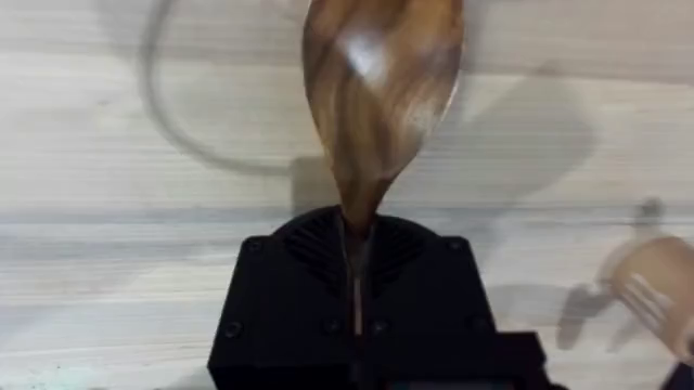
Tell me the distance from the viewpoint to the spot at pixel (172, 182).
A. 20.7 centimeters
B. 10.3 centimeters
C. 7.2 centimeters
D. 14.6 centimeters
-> A
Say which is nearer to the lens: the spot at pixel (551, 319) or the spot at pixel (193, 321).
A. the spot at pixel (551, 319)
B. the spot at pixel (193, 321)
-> B
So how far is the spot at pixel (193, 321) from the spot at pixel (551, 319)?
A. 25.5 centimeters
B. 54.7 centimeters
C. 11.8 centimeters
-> A
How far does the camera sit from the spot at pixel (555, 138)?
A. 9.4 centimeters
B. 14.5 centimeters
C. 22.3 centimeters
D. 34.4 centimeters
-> C
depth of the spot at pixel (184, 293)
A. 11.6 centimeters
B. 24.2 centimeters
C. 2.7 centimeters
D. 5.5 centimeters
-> B
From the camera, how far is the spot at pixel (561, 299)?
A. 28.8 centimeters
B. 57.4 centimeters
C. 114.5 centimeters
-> A
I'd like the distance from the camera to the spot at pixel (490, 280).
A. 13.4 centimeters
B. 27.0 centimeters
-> B
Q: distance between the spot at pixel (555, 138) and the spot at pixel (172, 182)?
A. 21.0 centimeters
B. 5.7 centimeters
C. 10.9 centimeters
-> A
